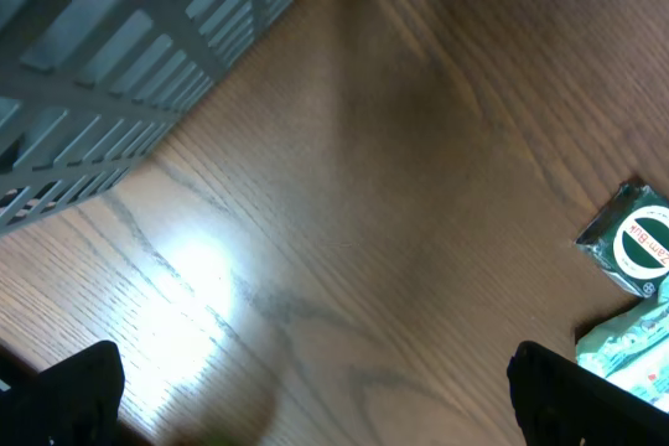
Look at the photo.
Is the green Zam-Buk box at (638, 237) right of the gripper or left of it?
The green Zam-Buk box at (638, 237)? right.
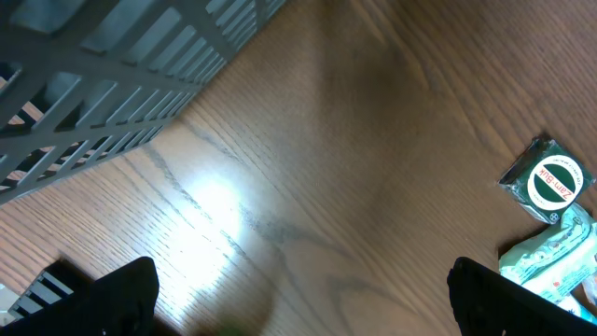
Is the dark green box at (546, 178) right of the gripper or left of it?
The dark green box at (546, 178)? right.
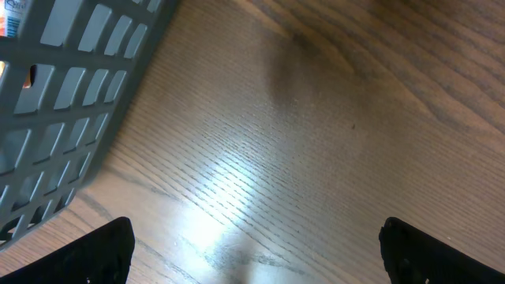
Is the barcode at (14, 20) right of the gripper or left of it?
The barcode at (14, 20)? left.
